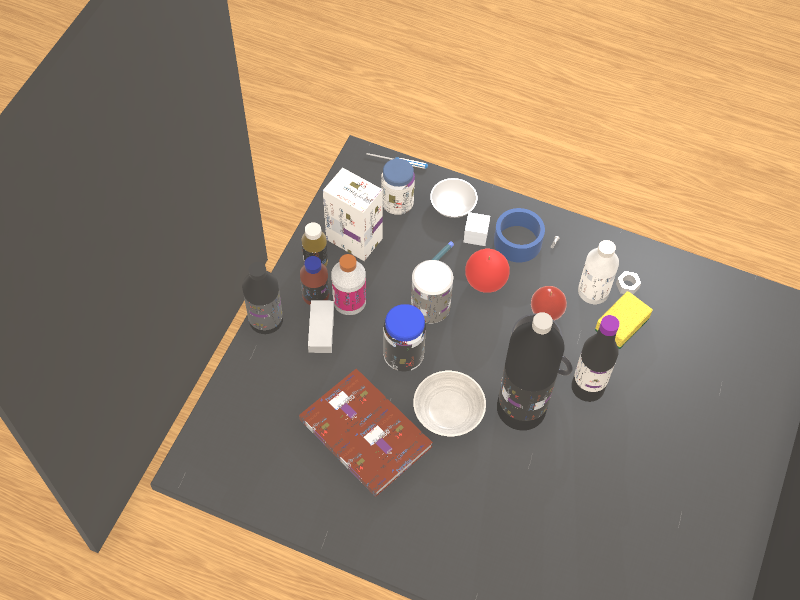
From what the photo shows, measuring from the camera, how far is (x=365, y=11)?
3.392 meters

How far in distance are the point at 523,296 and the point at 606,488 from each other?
40.0 centimetres

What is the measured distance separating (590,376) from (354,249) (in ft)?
1.692

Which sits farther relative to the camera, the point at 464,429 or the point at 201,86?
the point at 201,86

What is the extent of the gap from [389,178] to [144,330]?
61.5cm

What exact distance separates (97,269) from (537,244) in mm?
810

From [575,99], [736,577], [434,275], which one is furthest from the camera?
[575,99]

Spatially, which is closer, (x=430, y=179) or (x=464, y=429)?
(x=464, y=429)

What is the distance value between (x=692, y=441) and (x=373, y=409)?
561mm

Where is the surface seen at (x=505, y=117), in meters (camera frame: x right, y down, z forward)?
(0.296, -0.511, 3.191)

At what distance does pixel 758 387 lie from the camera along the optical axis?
2048mm

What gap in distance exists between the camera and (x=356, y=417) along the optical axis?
198.6 centimetres

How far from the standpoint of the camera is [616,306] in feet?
6.854

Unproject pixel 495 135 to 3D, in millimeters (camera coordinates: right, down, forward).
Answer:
(265, -456, 3158)

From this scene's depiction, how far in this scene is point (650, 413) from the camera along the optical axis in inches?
79.48

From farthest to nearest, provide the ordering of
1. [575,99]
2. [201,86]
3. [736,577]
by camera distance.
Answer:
[575,99] → [201,86] → [736,577]

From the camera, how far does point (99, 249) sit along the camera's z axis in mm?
2021

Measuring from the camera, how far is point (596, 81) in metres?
3.264

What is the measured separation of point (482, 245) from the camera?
219.5cm

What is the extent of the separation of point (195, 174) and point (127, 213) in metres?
0.262

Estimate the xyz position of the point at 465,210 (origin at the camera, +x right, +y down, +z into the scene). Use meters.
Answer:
(0.128, -0.175, 2.231)

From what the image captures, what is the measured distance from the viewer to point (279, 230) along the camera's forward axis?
2984 mm

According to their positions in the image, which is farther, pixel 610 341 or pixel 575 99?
pixel 575 99
